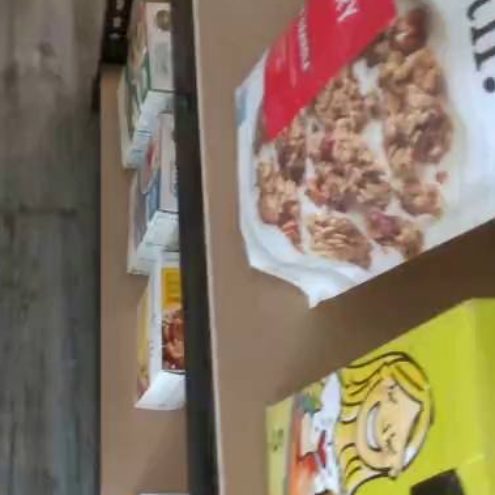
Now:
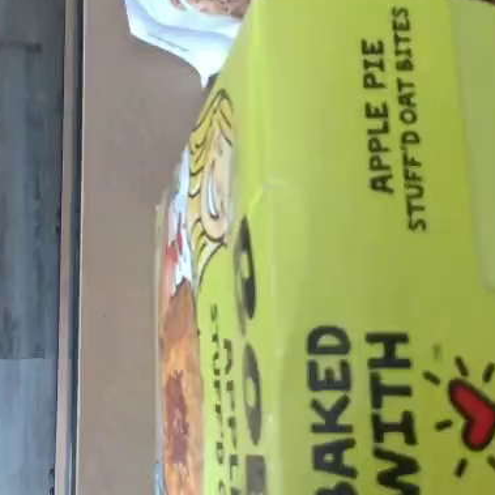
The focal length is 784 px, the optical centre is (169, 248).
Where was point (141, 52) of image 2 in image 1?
[257, 279]
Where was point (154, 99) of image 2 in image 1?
[272, 320]
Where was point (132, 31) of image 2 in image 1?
[251, 264]
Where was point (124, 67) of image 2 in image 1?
[245, 293]
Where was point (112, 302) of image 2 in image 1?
out of view
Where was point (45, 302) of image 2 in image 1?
[83, 460]
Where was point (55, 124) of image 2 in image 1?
[90, 284]
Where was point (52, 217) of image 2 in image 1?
[89, 374]
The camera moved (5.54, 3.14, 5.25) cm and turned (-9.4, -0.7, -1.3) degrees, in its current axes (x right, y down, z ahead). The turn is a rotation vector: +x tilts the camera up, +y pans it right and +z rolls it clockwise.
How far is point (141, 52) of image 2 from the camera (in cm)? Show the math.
In image 1: (257, 279)
Lens distortion: small
Corrected for the turn = (257, 279) rotated by (9.4, 0.7, 1.3) degrees = (268, 152)
Disparity in x = 268 - 141 = 127 px
Pixels from centre = 268 - 169 = 99 px
Depth = (focal length × move right - pixels from centre × move ahead) / disparity = (784 × 5.54 - 99 × 5.25) / 127 = (4343.36 - 519.75) / 127 = 3823.61 / 127 = 30.1 cm
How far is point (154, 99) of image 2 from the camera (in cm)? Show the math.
In image 1: (272, 320)
Lens distortion: small
Corrected for the turn = (272, 320) rotated by (9.4, 0.7, 1.3) degrees = (281, 194)
Disparity in x = 281 - 154 = 127 px
Pixels from centre = 281 - 169 = 112 px
Depth = (focal length × move right - pixels from centre × move ahead) / disparity = (784 × 5.54 - 112 × 5.25) / 127 = (4343.36 - 588) / 127 = 3755.36 / 127 = 29.6 cm
